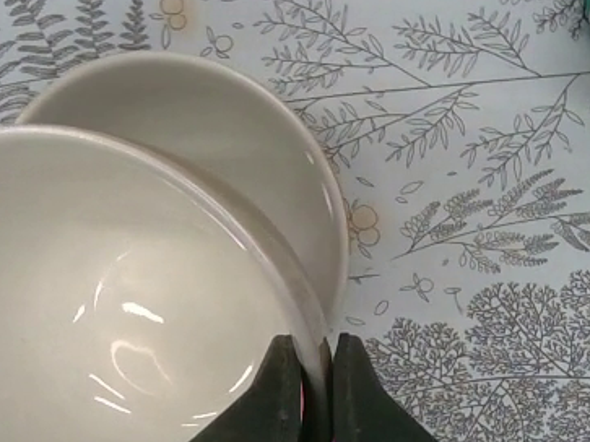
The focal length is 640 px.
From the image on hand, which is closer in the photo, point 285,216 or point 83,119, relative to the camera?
point 83,119

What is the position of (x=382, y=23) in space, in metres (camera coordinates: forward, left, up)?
(0.240, -0.033, 0.073)

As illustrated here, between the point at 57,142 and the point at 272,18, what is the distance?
13.4cm

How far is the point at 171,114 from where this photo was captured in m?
0.22

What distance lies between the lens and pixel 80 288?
0.17 metres

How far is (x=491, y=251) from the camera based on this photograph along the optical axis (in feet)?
0.81

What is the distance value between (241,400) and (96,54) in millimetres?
196

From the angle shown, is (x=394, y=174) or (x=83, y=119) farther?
(x=394, y=174)

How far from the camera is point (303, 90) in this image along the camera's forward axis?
248 mm

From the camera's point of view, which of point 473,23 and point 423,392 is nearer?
point 473,23

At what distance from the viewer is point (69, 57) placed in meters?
0.26

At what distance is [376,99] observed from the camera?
0.24 meters

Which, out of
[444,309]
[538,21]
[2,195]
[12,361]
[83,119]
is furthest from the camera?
[444,309]

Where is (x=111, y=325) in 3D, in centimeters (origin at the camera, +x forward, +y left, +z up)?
(17.6, 5.0, -2.9)

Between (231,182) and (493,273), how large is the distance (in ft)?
0.35

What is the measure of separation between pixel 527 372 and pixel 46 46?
23.2cm

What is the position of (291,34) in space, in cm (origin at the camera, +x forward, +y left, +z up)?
(24.5, 0.1, 6.9)

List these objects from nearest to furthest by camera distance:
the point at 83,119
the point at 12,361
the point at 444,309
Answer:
the point at 12,361, the point at 83,119, the point at 444,309

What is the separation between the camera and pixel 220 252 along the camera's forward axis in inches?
6.64

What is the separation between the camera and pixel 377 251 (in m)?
0.25

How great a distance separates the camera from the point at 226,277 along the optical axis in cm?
17.1

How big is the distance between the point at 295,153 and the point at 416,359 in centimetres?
9.8

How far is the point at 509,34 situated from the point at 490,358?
0.12m
